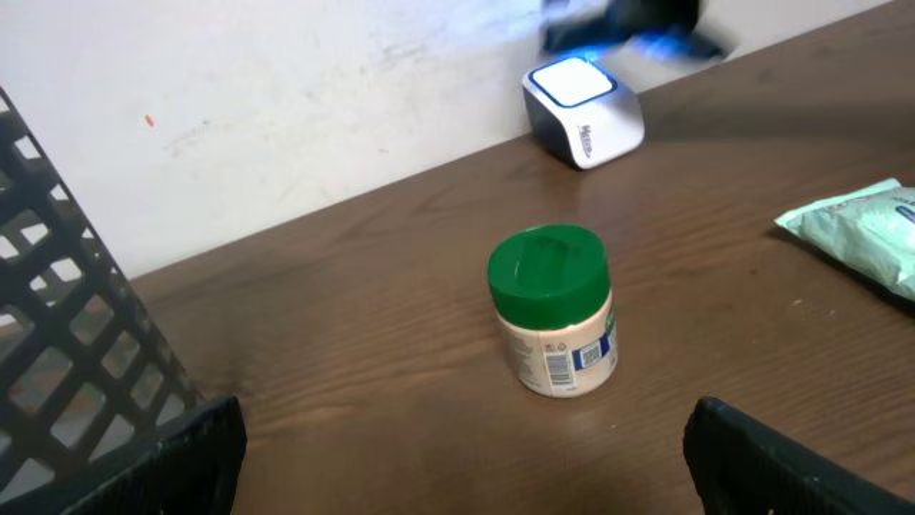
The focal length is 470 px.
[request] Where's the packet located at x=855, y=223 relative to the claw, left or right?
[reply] right
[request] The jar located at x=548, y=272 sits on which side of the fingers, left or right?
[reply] right
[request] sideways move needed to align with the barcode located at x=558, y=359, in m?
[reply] right: 0.054 m
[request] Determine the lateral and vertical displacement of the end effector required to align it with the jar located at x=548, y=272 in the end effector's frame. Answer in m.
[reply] right: 0.047 m / down: 0.043 m
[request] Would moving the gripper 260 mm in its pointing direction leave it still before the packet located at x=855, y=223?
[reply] no
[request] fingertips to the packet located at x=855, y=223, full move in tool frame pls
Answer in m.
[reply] right: 0.240 m / down: 0.032 m / forward: 0.189 m
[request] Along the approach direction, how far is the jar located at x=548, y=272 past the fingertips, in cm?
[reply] 14.8 cm
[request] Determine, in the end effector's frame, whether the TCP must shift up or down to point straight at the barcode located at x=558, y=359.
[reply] down
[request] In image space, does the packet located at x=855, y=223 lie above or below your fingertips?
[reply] above
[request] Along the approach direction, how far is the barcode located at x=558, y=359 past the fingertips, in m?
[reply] 0.134 m
